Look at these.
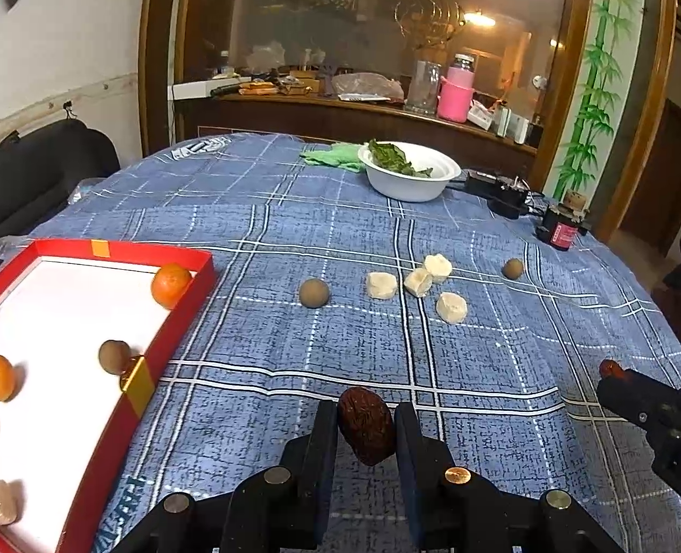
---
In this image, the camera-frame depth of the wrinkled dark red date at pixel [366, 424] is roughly 10 centimeters.
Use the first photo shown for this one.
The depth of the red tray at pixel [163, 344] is 19 centimeters.
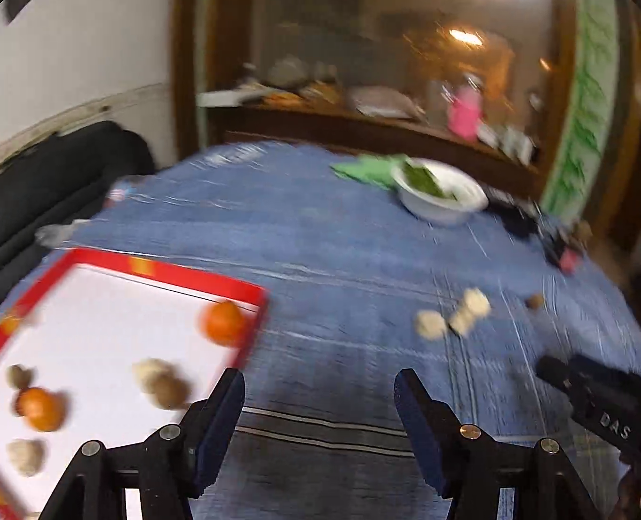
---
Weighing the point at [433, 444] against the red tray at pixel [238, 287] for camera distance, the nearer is the point at [433, 444].
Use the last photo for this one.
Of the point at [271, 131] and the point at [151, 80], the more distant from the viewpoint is the point at [151, 80].
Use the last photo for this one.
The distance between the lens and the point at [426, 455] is 7 centimeters.
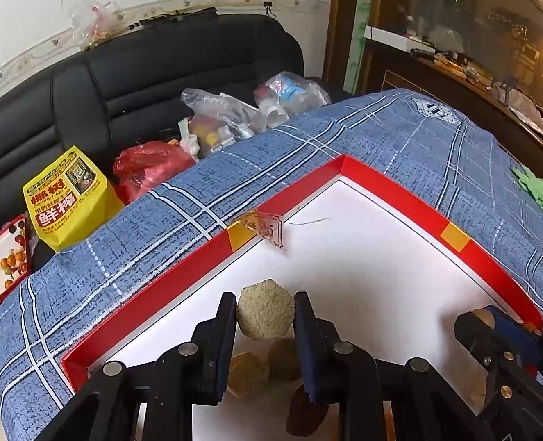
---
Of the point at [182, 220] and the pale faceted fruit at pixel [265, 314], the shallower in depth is the pale faceted fruit at pixel [265, 314].
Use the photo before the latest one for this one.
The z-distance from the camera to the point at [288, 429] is 16 centimeters.
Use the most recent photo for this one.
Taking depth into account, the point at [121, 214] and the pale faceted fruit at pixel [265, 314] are 15 centimeters apart.
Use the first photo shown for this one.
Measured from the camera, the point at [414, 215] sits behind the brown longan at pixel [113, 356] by 26 centimeters.
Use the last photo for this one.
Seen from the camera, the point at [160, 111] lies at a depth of 77 centimeters.
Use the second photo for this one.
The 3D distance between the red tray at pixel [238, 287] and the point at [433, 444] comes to 19 centimeters.
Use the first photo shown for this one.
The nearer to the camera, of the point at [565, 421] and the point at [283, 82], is the point at [565, 421].
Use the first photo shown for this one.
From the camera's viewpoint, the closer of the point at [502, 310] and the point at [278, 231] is the point at [502, 310].
